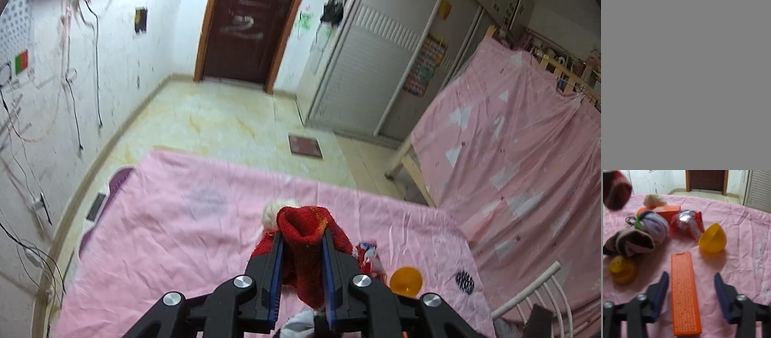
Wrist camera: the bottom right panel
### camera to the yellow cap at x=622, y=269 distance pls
about 123 mm

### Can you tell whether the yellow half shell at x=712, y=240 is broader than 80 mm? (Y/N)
N

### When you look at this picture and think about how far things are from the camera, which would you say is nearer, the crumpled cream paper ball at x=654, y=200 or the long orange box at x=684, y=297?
the long orange box

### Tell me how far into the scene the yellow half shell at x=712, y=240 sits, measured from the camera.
about 154 mm

